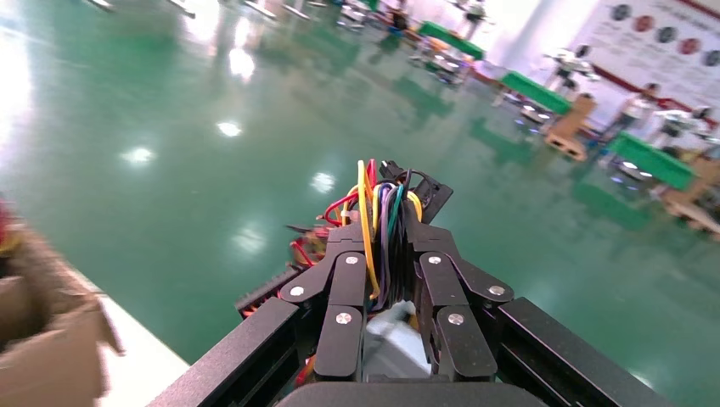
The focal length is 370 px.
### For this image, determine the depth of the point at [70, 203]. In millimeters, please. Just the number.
1415

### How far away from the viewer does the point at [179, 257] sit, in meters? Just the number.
1.411

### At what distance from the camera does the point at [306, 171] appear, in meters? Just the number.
2.166

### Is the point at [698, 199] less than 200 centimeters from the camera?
No

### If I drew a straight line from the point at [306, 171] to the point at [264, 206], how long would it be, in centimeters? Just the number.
44.4

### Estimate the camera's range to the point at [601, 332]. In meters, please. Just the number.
2.043

